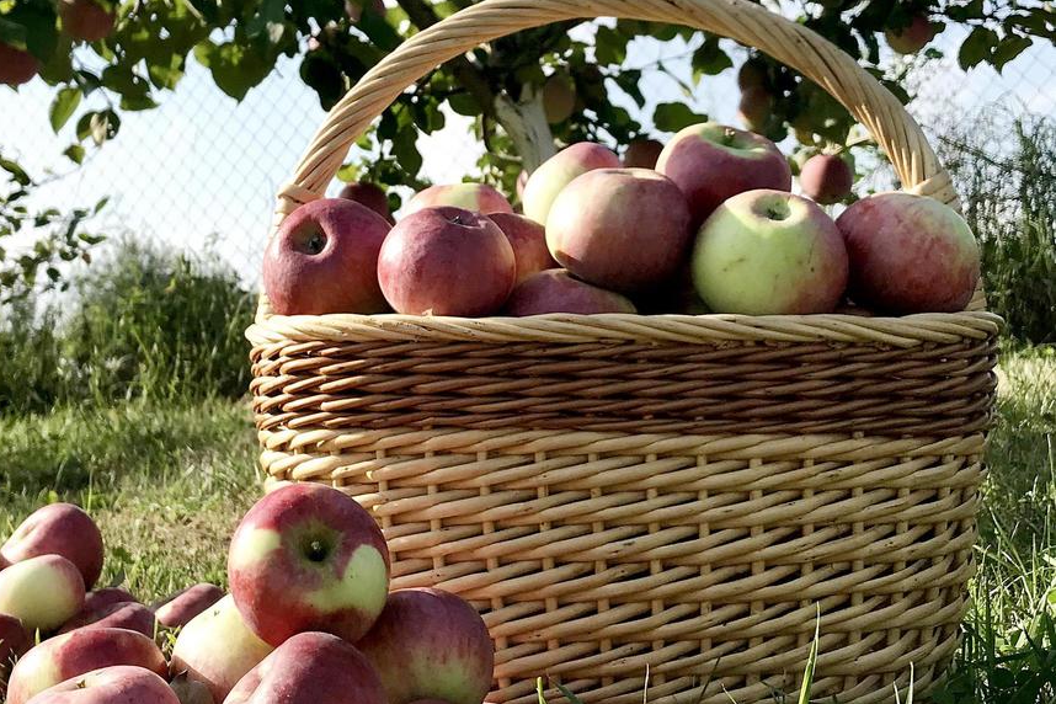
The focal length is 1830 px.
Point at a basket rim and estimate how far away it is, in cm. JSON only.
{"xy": [633, 329], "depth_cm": 87.3}
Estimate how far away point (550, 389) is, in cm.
89.1
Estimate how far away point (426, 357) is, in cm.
90.4
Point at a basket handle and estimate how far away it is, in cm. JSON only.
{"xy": [617, 5], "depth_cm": 100.4}
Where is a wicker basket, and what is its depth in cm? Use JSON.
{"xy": [655, 443], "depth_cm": 89.1}
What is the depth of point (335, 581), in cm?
82.8
